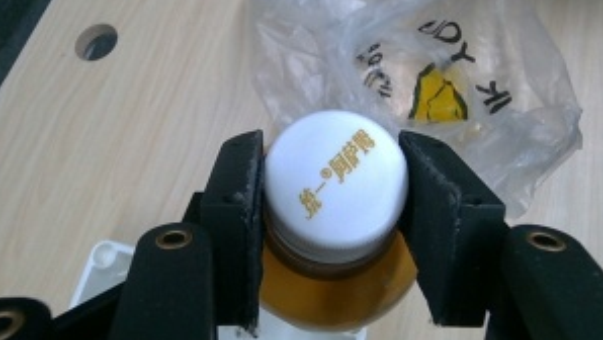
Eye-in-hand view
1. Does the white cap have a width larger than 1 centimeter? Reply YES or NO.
YES.
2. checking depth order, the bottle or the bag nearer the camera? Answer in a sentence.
The bottle is the nearer one.
